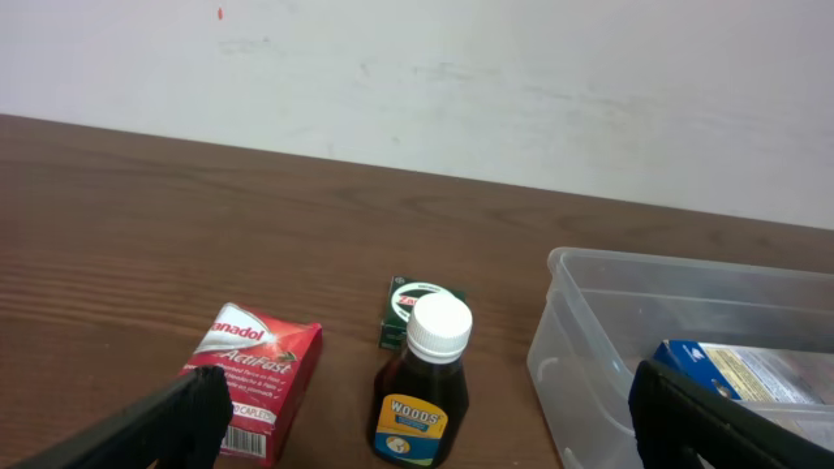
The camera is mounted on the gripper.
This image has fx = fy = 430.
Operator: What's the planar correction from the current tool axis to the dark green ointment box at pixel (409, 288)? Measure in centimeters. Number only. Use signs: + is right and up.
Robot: -0.9, -11.8
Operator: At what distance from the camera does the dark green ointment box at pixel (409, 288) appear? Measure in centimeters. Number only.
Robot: 34.5
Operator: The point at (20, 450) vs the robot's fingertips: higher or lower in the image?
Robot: lower
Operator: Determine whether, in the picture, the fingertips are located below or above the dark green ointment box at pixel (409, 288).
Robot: below
